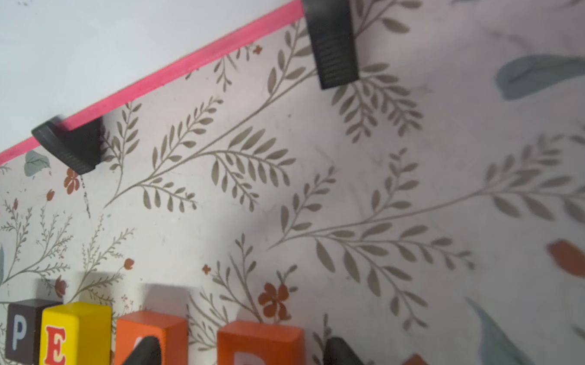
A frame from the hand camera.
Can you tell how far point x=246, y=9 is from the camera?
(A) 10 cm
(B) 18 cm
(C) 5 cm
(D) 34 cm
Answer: (A)
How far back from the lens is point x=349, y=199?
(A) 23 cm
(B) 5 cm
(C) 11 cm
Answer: (C)
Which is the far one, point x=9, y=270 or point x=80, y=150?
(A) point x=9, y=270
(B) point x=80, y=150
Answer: (A)
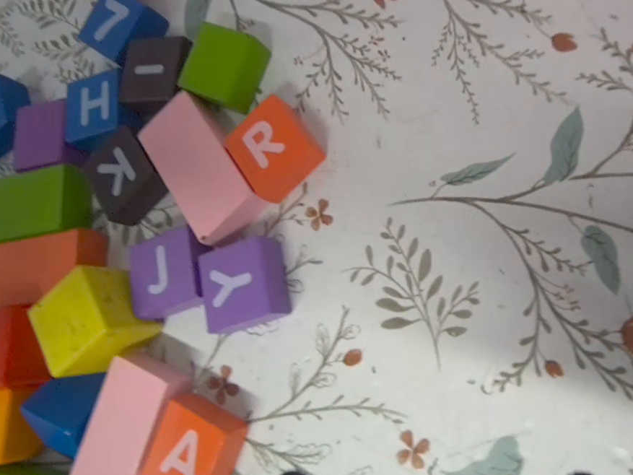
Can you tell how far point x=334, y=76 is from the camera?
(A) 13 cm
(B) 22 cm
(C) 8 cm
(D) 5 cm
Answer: (B)
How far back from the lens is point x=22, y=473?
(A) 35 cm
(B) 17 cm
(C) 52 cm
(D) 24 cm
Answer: (D)
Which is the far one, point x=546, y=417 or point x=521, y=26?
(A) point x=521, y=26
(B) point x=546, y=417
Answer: (A)
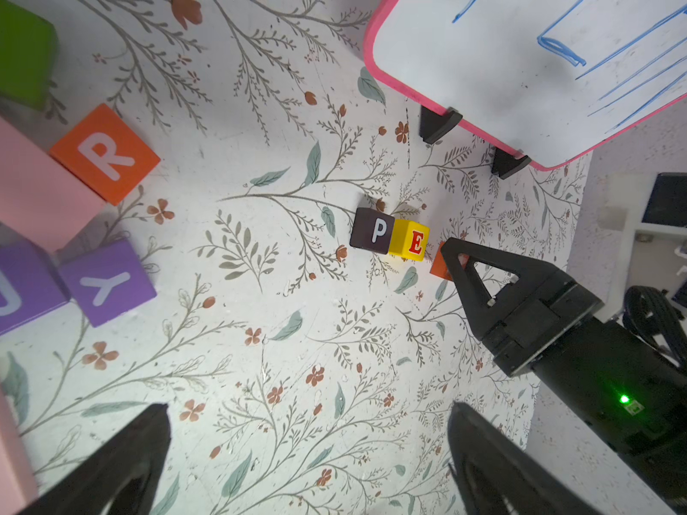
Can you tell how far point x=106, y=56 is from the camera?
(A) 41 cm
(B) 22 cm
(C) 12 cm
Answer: (C)
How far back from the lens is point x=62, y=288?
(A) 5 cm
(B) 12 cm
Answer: (B)
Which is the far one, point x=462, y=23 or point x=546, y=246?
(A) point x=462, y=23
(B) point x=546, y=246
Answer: (B)
